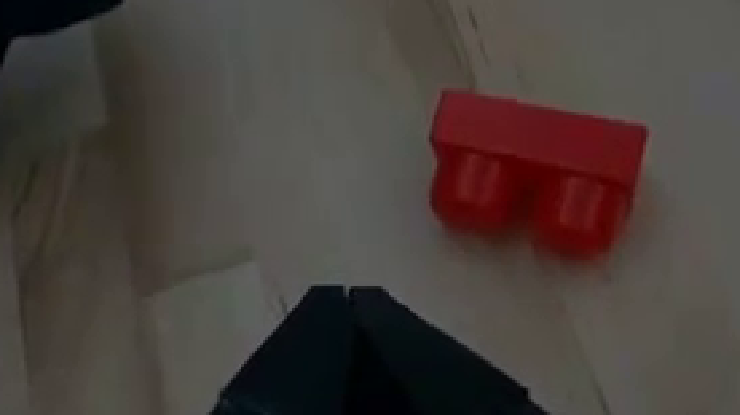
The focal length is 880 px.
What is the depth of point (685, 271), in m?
0.27
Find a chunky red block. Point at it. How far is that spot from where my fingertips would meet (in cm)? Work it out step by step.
Where the fingertips would meet: pixel (352, 321), depth ≈ 10.9 cm
Chunky red block: pixel (537, 159), depth ≈ 26.5 cm
Ahead = object depth − fingertip depth = 26.5 − 10.9 = 15.6 cm
Right of the fingertips ≈ 7.1 cm
Down from the fingertips ≈ -2.2 cm
Distance = √(ahead² + right² + down²) = √(15.6² + 7.1² + (-2.2)²) = 17.3 cm
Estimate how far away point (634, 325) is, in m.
0.27
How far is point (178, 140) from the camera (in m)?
0.34
